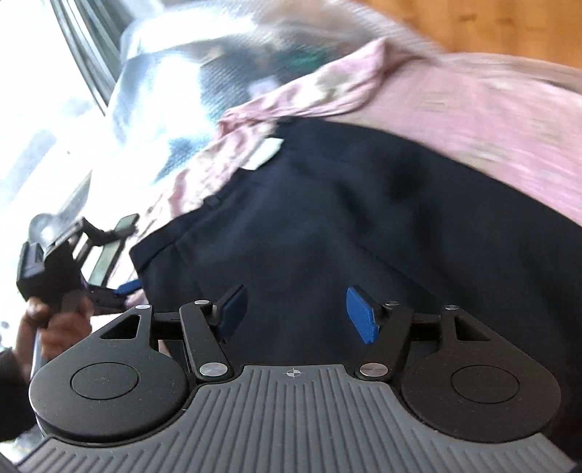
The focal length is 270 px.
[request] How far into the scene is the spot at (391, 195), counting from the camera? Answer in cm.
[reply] Around 25.6 centimetres
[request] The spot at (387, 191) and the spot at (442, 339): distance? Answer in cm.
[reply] Around 21.2 centimetres
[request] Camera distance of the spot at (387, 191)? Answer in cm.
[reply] Around 26.0 centimetres
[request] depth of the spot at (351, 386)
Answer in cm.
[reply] Around 5.4 centimetres
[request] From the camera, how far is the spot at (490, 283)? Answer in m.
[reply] Around 0.174 metres
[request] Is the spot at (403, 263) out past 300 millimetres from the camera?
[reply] No
